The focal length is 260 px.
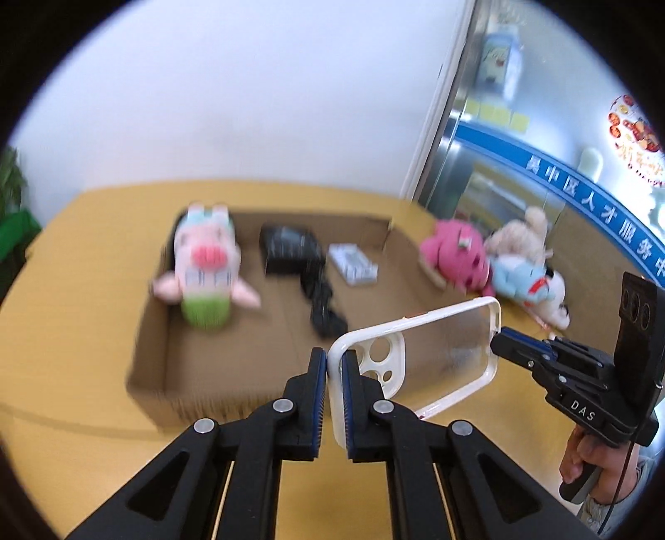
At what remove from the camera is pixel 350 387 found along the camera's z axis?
0.291 feet

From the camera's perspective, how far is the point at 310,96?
0.655 m

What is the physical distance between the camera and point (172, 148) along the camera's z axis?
60.0cm

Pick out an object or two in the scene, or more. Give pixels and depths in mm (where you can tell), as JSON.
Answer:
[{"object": "blue plush", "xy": [520, 278], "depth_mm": 493}, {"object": "small white packet", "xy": [353, 262], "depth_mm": 471}, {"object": "open cardboard box", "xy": [200, 399], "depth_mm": 157}, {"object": "beige plush", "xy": [524, 237], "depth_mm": 520}, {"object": "pink pig plush", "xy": [206, 266], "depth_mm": 264}, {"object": "yellow table", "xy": [83, 332]}]

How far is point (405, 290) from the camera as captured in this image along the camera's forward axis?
484 mm

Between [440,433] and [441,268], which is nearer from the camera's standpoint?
[440,433]

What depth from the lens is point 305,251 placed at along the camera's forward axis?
42.4 centimetres

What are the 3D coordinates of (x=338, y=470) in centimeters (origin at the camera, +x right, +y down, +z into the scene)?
(0.4, 19.0, 21.6)

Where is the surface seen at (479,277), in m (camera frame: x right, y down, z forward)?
(0.325, -0.022, 0.504)

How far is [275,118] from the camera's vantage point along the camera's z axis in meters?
0.672

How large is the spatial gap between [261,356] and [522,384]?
461 mm

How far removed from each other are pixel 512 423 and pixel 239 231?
0.580 metres

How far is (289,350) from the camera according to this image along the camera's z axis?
315 mm

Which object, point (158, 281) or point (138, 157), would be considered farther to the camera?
point (138, 157)

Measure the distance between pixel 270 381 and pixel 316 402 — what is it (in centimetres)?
21.6

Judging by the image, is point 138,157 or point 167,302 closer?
point 167,302

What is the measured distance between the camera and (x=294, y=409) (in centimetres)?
7.5

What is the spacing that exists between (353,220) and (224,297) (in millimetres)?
327
